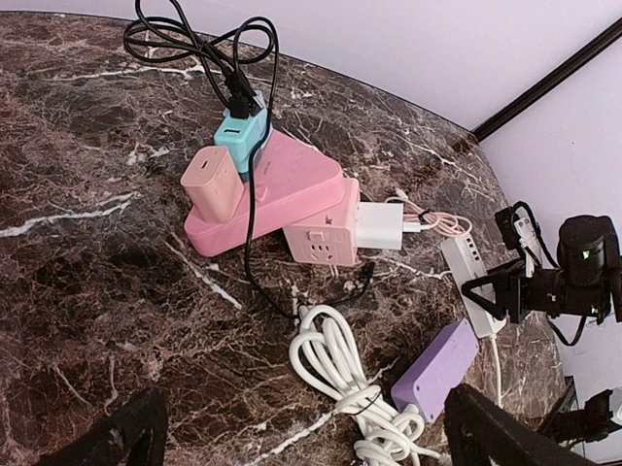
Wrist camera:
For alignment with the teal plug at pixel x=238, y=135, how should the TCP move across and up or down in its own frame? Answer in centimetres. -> 5.1 left and 5.8 up
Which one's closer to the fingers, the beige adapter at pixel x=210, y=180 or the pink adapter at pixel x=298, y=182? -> beige adapter
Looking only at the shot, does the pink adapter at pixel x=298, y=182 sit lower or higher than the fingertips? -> higher
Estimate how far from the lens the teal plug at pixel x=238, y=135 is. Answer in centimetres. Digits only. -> 23.7
